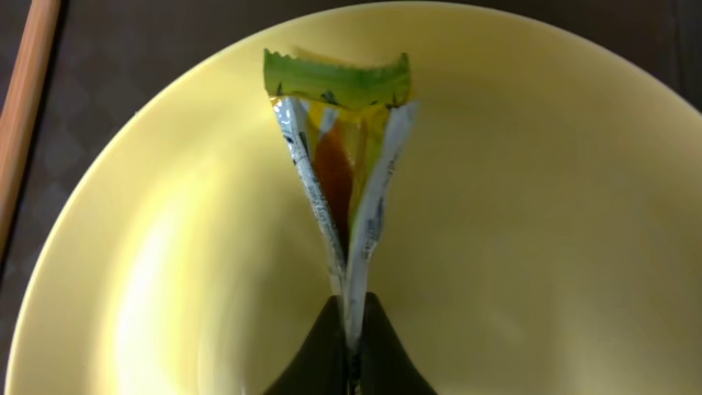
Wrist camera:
(1) Taking depth into account, what's the distance between the surface at (x=630, y=286) and the surface at (x=663, y=26)? Measure in cm.
Solution: 8.0
(2) Along the viewing direction, how far away is the surface at (x=527, y=294)? Measure in cm.
Solution: 10.2
(3) How far off is the surface at (x=95, y=352) from the surface at (x=32, y=98)? Measure in cm.
Solution: 8.2
(4) If you stretched a string from the surface at (x=684, y=274) straight to the surface at (x=527, y=294), how long would it be? Measure in cm.
Solution: 4.4
